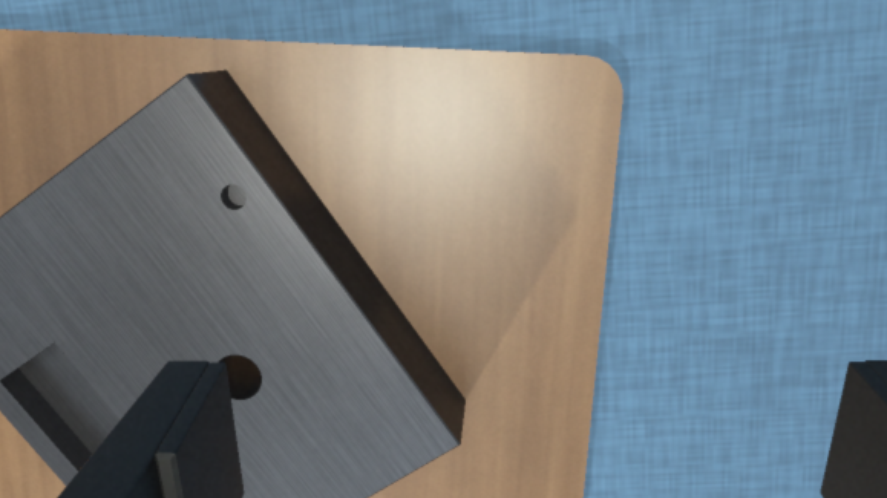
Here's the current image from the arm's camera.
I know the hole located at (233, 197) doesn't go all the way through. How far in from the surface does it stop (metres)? 0.006 meters
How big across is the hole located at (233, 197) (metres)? 0.007 meters
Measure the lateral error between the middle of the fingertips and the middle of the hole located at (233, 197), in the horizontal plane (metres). 0.079 meters
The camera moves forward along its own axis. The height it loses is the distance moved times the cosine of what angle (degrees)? 16 degrees
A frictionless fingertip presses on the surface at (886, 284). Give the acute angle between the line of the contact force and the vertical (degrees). 0 degrees
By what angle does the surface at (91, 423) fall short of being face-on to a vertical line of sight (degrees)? 0 degrees
